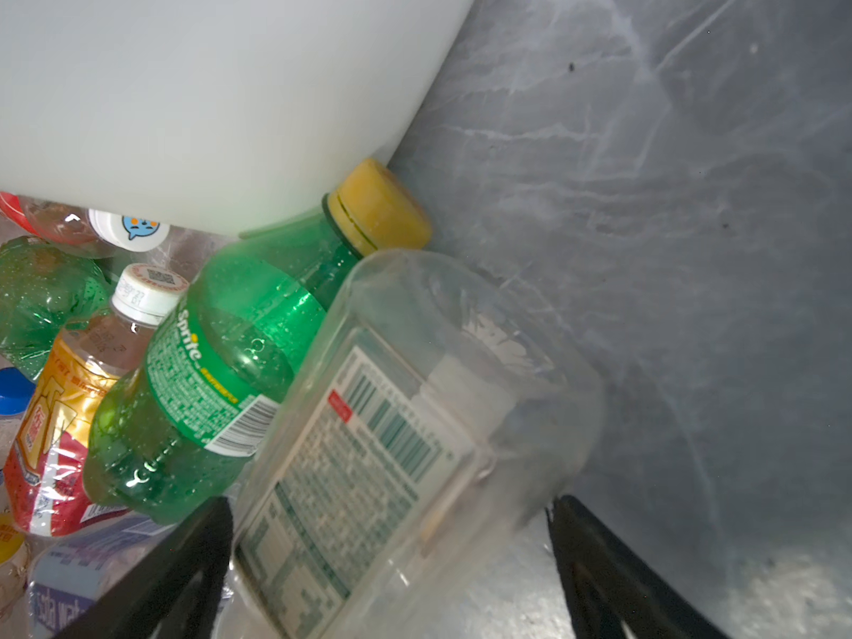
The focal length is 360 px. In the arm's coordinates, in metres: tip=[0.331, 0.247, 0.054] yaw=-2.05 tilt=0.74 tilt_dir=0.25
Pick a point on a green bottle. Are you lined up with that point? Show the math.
Green bottle: at (47, 287)
Where the gripper would land if it went straight down: (387, 515)
Gap right in the picture: about -0.207 m
Gap up in the picture: about 0.068 m
Picture right, in the arm's axes = (cos(yaw), sin(yaw)) = (cos(-2.05), sin(-2.05)) = (-0.461, -0.887)
Picture up, in the arm's axes = (-sin(yaw), cos(yaw)) = (0.887, -0.461)
Move = gap right * picture right + gap up * picture up = -0.207 * (-0.461, -0.887) + 0.068 * (0.887, -0.461) = (0.156, 0.152) m
New position = tip + move = (0.331, 0.247) + (0.156, 0.152) = (0.487, 0.399) m
Length of the move = sqrt(0.156^2 + 0.152^2) = 0.218 m
Lined up (within 0.02 m)? 0.218 >= 0.02, so no
